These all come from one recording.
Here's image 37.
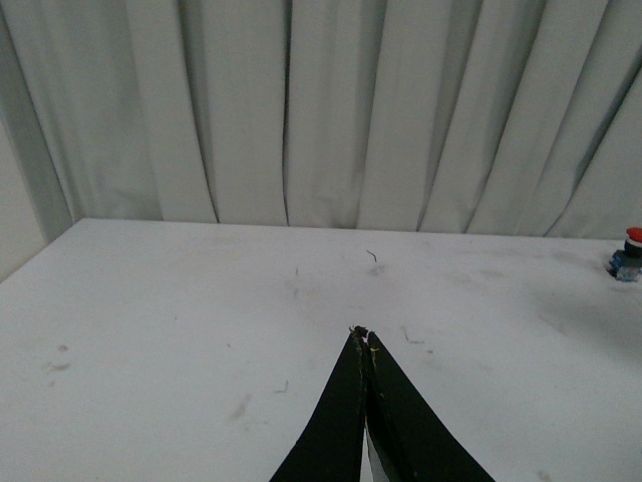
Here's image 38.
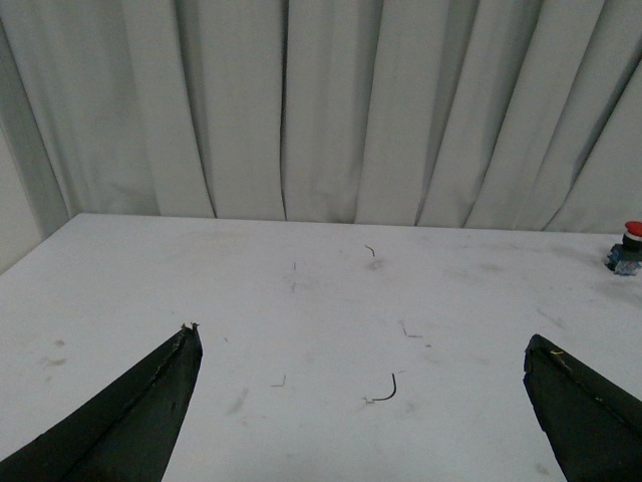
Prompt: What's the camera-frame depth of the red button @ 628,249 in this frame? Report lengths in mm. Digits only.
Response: 581

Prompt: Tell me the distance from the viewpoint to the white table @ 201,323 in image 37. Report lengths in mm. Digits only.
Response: 449

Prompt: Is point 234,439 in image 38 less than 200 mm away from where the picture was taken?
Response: No.

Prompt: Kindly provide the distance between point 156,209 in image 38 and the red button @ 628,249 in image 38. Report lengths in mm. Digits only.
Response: 752

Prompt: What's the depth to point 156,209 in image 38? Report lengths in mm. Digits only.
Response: 699

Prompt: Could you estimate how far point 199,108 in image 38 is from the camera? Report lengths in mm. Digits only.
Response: 586

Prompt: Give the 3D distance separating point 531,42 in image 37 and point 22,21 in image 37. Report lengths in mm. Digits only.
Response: 629

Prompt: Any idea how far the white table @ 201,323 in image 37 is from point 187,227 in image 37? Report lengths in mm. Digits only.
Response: 198

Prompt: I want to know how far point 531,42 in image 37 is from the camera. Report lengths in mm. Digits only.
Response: 515

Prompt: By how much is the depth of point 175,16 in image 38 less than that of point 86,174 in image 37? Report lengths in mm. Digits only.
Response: 84

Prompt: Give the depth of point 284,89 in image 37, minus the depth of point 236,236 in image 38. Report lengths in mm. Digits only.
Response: -115

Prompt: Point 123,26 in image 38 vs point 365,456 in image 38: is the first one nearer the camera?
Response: No.

